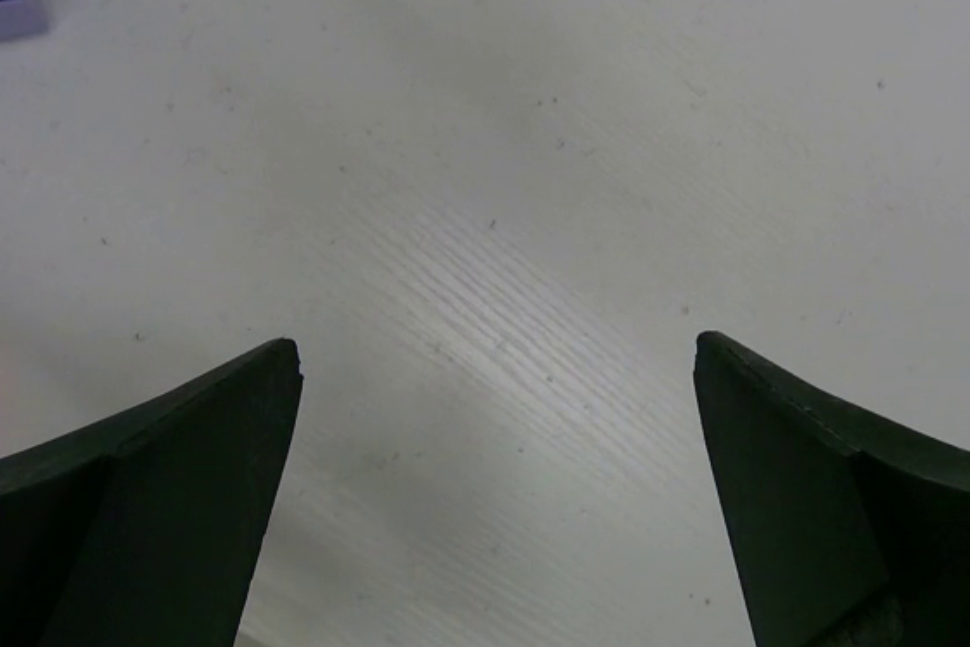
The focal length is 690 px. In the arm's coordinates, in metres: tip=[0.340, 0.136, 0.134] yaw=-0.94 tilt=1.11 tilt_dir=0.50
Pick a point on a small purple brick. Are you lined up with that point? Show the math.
Small purple brick: pixel (4, 7)
Going straight down, the gripper lands at: (434, 376)
Error right in the picture ≈ -0.144 m
Error up in the picture ≈ 0.114 m
Picture right, in the arm's axes = (cos(yaw), sin(yaw)) = (cos(-0.94), sin(-0.94)) = (0.590, -0.808)
Picture up, in the arm's axes = (-sin(yaw), cos(yaw)) = (0.808, 0.590)
Move = error right * picture right + error up * picture up = -0.144 * (0.590, -0.808) + 0.114 * (0.808, 0.590) = (0.007, 0.184) m
Target = tip + move = (0.340, 0.136) + (0.007, 0.184) = (0.347, 0.320) m
Length of the move = sqrt(0.007^2 + 0.184^2) = 0.184 m
Lined up (within 0.02 m)? 0.184 >= 0.02, so no
